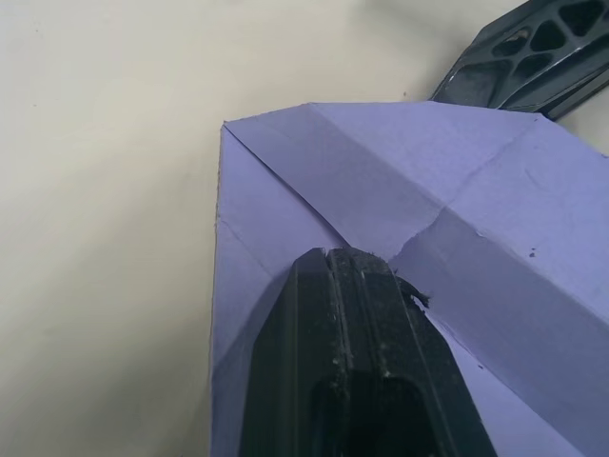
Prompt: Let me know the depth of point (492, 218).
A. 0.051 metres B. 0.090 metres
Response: B

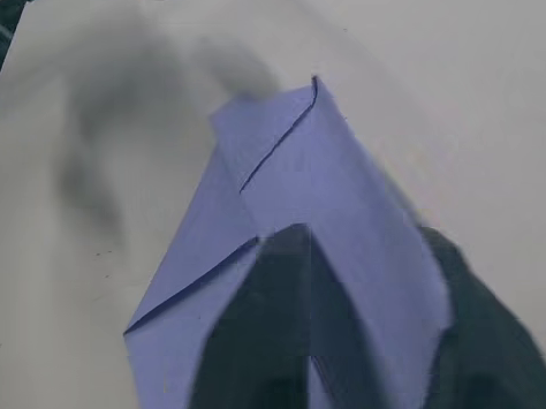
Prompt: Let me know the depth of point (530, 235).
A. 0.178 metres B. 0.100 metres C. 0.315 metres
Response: B

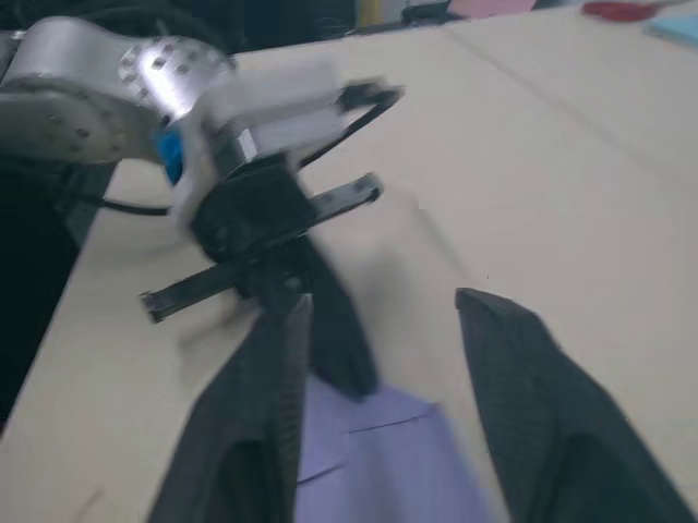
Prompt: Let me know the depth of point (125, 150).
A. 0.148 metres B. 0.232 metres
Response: B

